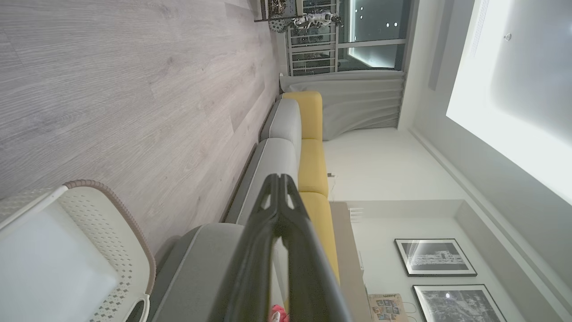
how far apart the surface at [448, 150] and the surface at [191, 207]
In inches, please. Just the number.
132.6
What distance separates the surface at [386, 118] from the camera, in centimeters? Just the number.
371.2
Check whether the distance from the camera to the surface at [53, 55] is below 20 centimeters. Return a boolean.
False
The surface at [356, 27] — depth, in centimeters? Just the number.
338.0
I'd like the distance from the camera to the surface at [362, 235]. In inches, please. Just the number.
92.1
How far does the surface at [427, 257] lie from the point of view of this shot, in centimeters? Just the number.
208.4
